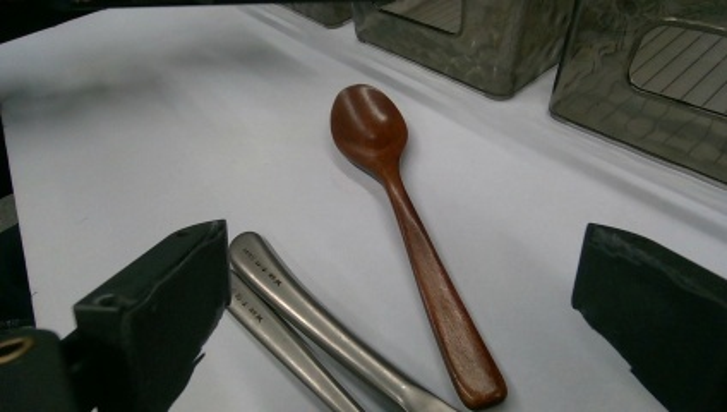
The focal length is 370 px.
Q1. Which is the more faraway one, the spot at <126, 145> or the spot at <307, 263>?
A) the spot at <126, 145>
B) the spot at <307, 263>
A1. A)

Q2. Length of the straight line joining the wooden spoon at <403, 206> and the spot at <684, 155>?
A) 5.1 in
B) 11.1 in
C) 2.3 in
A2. A)

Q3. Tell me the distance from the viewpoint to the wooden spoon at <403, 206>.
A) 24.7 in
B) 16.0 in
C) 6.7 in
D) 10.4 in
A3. C)

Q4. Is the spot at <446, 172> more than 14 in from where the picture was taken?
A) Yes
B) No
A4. B)

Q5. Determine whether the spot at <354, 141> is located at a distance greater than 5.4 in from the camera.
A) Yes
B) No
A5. A)

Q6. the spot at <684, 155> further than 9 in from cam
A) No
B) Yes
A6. A)

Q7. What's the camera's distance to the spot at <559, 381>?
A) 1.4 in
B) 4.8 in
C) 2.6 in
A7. B)

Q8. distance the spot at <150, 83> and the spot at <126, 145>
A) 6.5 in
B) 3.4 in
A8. B)

